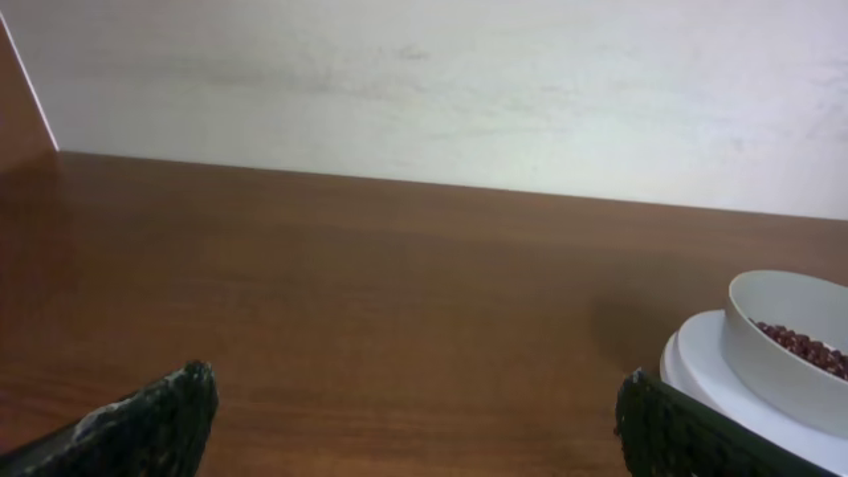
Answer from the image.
The gripper must shift which way to line up with the bowl at <782, 304>, left or right? Answer in a sentence.

For the bowl at <782, 304>, it's right.

Tell me the distance from the viewpoint to the bowl at <782, 304>. Tell me briefly.

12.3 in, roughly.

